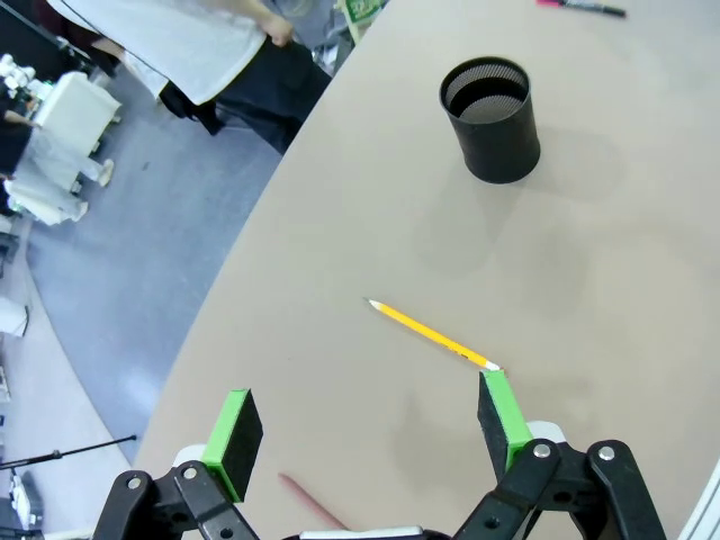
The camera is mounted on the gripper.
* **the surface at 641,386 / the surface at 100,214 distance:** 3480 mm.
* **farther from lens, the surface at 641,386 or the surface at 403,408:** The surface at 403,408.
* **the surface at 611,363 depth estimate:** 299 mm.
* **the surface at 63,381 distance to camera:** 2399 mm.
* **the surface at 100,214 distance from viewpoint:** 2786 mm.
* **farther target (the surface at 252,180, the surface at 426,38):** The surface at 252,180.
